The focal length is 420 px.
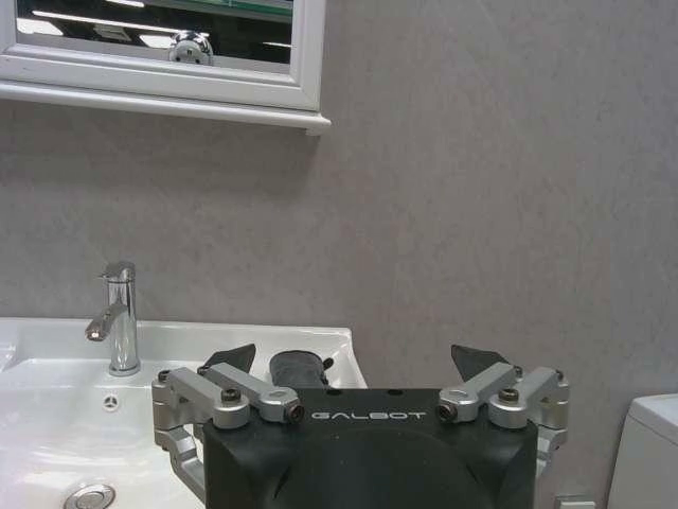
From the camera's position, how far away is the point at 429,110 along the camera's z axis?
78.5 cm

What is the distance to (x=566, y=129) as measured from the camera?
2.727 feet

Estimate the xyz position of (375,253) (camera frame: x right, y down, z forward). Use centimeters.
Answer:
(8.1, -0.7, 81.9)

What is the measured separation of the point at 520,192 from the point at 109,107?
75.4 cm

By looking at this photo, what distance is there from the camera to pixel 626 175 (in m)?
0.868

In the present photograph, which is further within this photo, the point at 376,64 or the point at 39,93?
the point at 376,64

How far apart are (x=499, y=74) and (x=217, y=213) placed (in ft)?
1.964

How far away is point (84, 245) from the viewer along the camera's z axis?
2.409 feet

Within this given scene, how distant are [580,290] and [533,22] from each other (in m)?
0.555

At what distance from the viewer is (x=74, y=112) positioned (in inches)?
27.37

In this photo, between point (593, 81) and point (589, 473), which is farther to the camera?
point (589, 473)

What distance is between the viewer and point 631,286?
36.08 inches

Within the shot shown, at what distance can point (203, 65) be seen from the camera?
63.6 centimetres

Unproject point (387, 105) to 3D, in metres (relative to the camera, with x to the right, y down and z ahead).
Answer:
(0.098, -0.284, 0.771)

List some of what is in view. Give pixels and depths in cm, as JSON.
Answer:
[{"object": "tap", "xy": [120, 316], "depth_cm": 67.7}, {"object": "towel", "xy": [298, 367], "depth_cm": 66.8}]

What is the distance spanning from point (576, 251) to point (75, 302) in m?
1.005

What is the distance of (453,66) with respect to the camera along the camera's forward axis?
30.59 inches

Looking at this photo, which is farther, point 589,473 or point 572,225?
point 589,473
